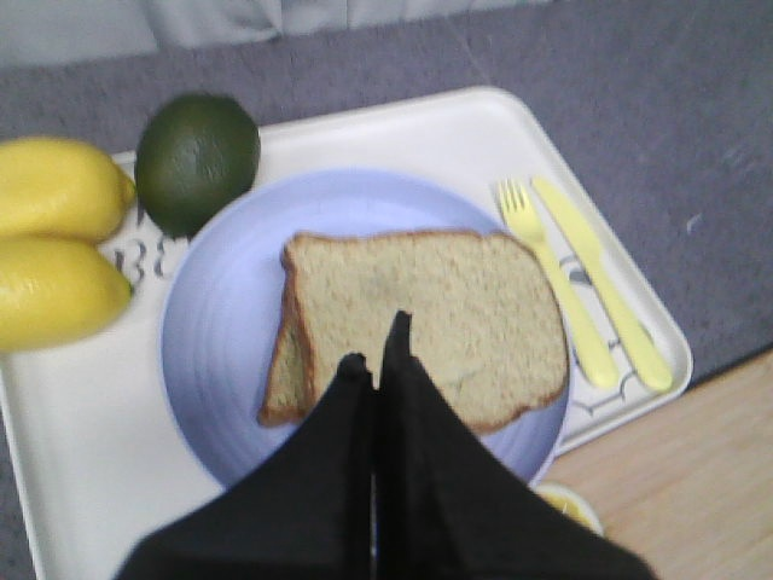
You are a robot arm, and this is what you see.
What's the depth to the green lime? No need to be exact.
12 in
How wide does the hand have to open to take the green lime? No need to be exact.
3 in
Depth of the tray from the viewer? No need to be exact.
12 in
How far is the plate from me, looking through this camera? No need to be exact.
13 in
